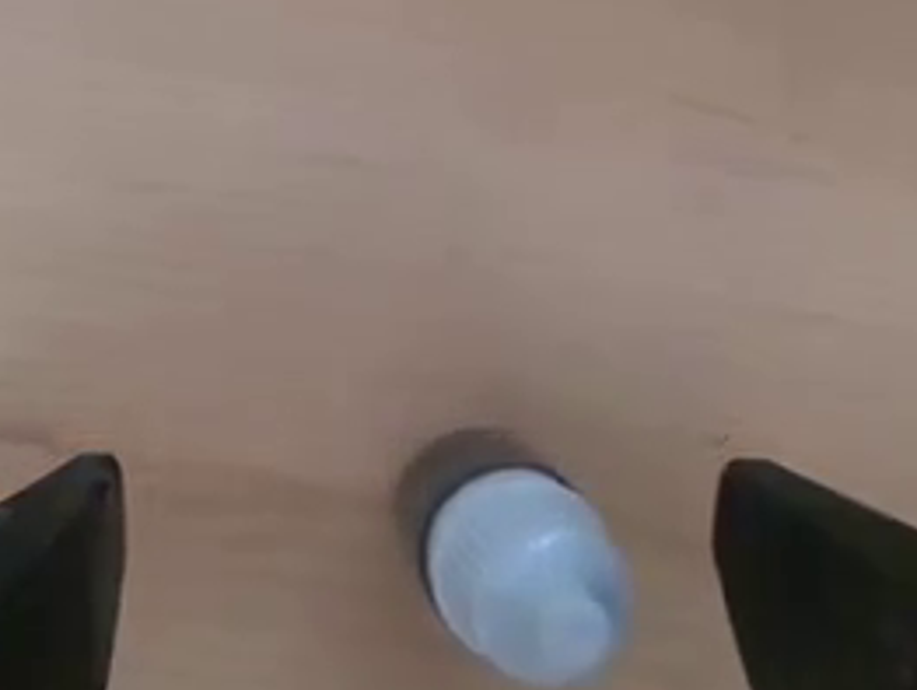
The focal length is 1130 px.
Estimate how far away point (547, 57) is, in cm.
13.4
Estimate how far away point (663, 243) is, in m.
0.14
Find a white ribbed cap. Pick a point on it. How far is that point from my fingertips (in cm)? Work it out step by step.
Where the fingertips would meet: pixel (443, 528), depth: about 10.9 cm
White ribbed cap: pixel (523, 558), depth: about 9.9 cm
Forward = object depth - fingertip depth = 9.9 - 10.9 = -1.0 cm
Right of the fingertips: about 0.6 cm
Down from the fingertips: about 0.1 cm
Total distance = sqrt(forward^2 + right^2 + down^2) = sqrt((-1.0)^2 + 0.6^2 + 0.1^2) = 1.2 cm
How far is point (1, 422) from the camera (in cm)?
13.5
